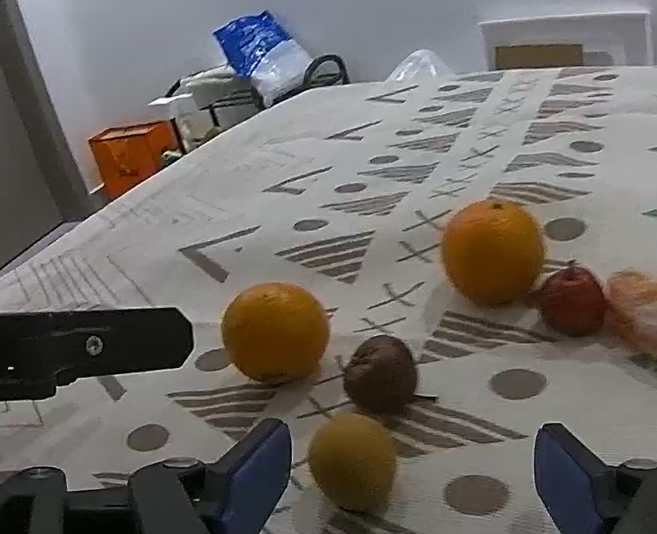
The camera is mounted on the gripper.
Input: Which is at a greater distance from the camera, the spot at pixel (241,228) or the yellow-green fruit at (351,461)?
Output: the spot at pixel (241,228)
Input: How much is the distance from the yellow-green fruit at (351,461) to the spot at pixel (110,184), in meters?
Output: 2.701 m
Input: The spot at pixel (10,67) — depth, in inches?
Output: 97.1 in
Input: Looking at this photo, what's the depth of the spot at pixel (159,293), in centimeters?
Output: 32.6 cm
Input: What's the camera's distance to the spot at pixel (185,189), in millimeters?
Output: 457 mm
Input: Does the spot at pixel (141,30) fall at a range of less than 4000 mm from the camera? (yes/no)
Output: yes
